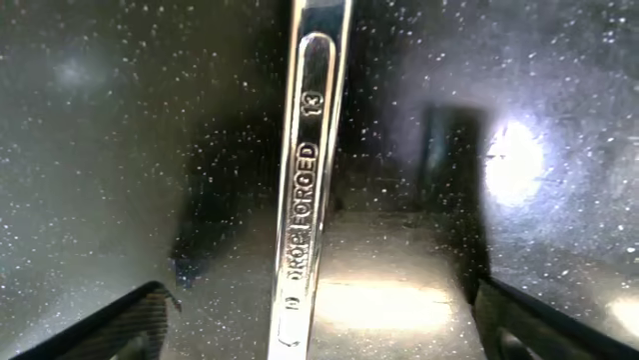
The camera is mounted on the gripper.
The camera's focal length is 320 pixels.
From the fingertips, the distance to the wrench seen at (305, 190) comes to 4 cm.
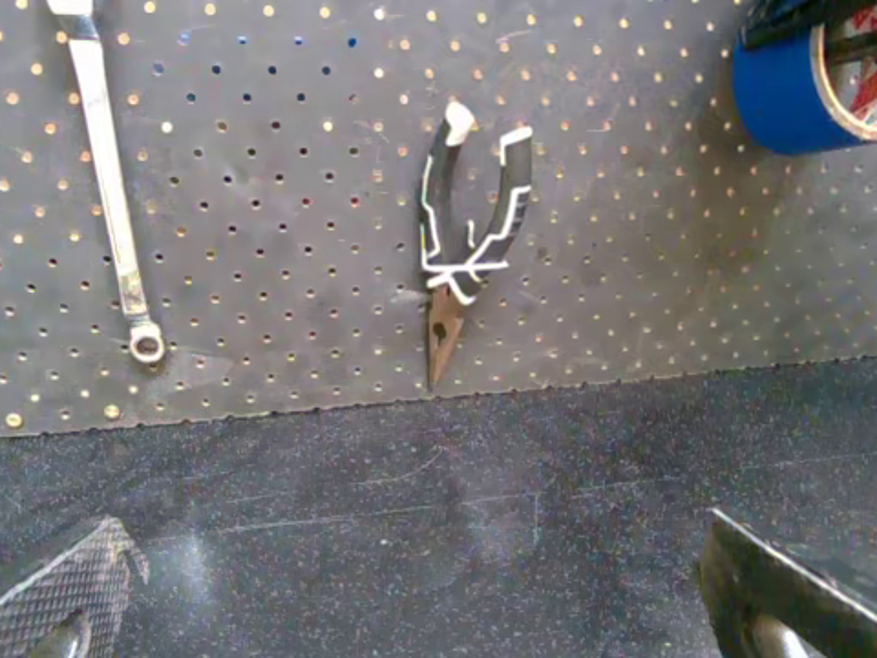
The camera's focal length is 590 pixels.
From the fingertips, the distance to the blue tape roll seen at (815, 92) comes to 32 cm.
